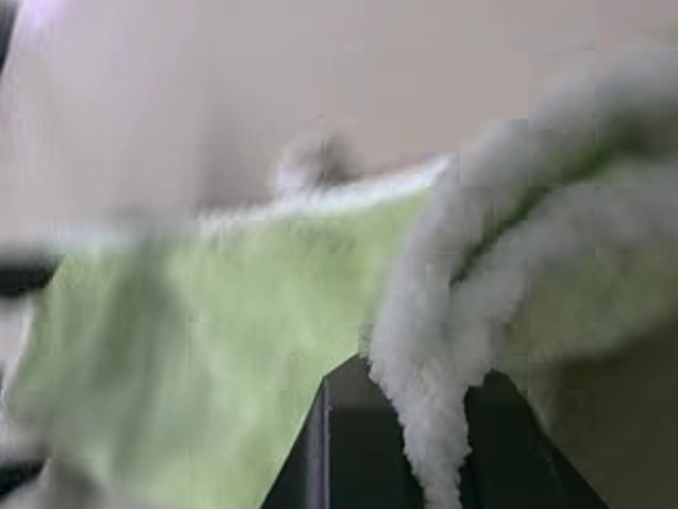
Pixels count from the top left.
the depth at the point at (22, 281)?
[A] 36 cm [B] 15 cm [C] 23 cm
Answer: A
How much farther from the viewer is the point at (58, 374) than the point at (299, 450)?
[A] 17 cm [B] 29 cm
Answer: B
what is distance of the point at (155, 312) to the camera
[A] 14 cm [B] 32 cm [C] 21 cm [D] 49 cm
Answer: B
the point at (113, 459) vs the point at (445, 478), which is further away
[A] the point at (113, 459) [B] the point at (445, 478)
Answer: A
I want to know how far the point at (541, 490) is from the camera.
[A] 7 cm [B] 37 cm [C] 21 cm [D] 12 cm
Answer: A
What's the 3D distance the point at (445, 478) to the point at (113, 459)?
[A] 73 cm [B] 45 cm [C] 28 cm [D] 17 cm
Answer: C
